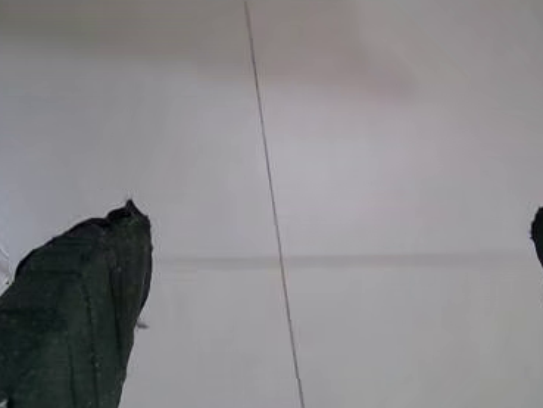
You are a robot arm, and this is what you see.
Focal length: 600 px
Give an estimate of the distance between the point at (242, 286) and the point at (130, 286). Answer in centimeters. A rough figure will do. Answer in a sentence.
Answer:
The distance from the point at (242, 286) to the point at (130, 286) is 49 centimeters.
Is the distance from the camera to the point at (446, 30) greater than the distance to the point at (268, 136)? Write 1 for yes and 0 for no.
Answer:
1
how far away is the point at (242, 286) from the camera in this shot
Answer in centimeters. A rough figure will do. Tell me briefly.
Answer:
The point at (242, 286) is at a depth of 58 centimeters.
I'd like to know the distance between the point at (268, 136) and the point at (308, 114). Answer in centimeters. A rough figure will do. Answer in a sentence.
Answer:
The segment joining the point at (268, 136) and the point at (308, 114) has a length of 7 centimeters.
